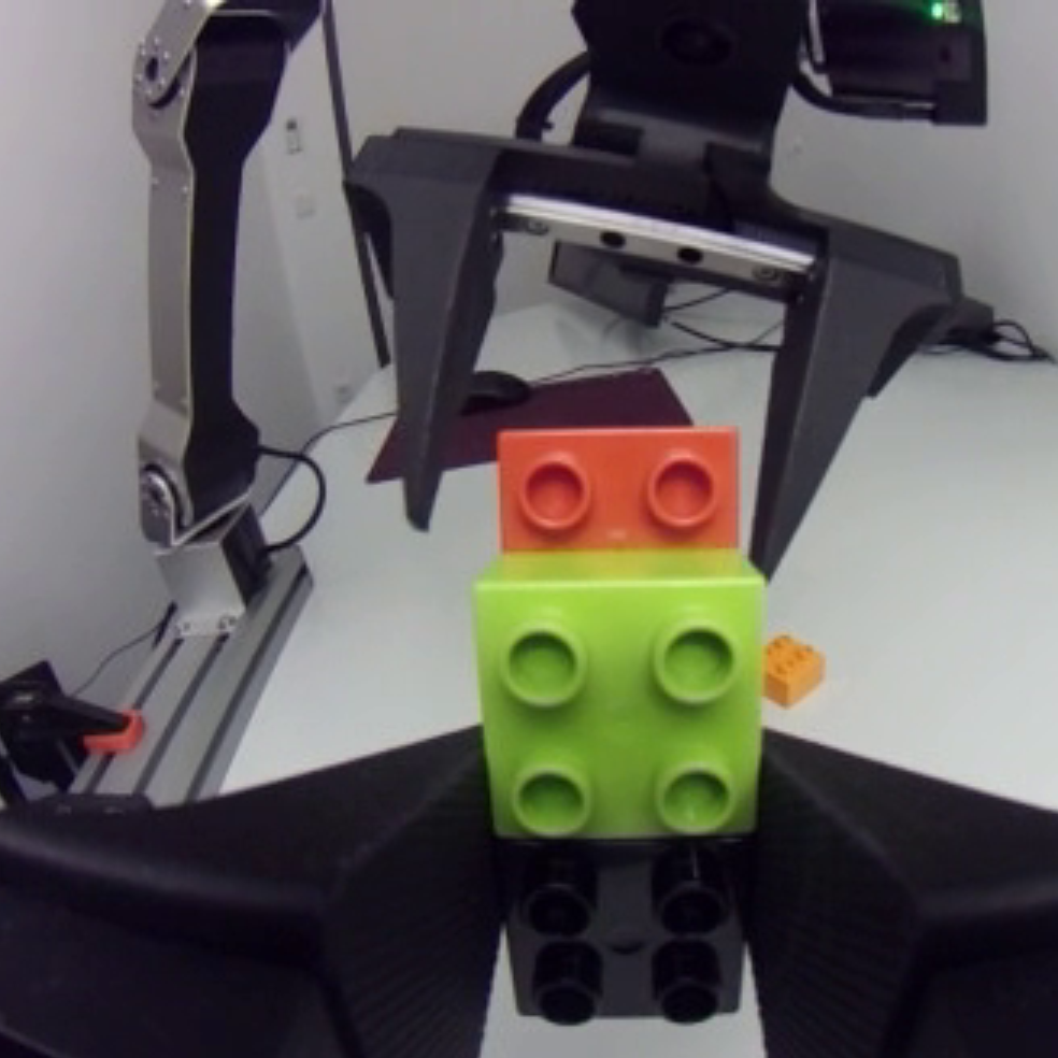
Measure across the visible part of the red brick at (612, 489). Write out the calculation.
Actual size ≈ 3.3 cm
Edges: (499, 491), (740, 487)
Size in pixels = √((740 − 499)² + (491 − 487)²) = 241 px
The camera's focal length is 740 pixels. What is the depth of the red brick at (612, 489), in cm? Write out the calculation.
Depth = focal length × actual size ÷ size in pixels = 740 × 3.3 ÷ 241 = 10.1 cm
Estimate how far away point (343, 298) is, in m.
2.663
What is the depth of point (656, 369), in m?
0.970
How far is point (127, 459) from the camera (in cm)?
147.0
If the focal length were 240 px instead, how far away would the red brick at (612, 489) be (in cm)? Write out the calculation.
Depth = focal length × actual size ÷ size in pixels = 240 × 3.3 ÷ 241 = 3.3 cm
